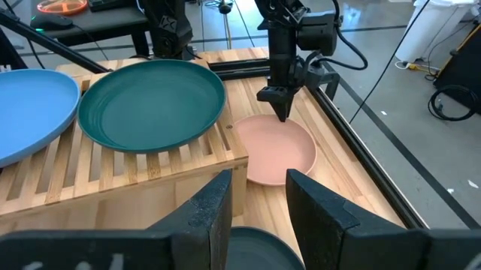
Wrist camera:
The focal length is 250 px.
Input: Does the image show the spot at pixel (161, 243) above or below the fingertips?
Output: below
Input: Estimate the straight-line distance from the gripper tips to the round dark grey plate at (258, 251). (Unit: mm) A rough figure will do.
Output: ~311 mm
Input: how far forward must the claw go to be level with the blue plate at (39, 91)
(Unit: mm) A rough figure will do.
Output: ~265 mm
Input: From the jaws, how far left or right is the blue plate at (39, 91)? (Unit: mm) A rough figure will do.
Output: left by 307 mm
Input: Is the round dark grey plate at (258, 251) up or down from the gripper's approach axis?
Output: down
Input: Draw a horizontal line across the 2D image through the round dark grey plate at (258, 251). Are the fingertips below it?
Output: no
